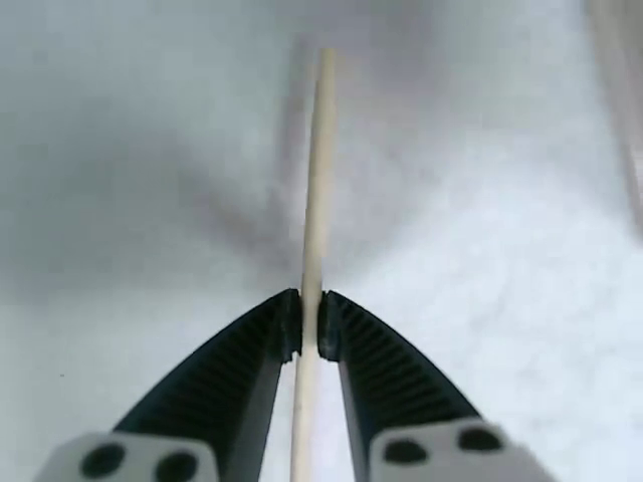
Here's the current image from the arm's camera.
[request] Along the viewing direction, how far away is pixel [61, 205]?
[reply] 15.3 centimetres
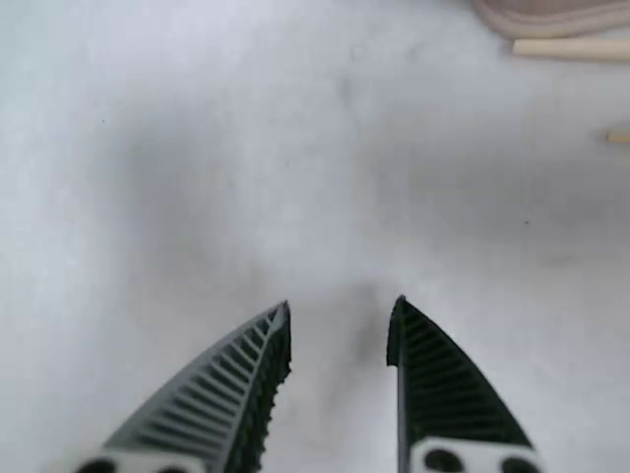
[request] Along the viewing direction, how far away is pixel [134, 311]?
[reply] 20.3 centimetres
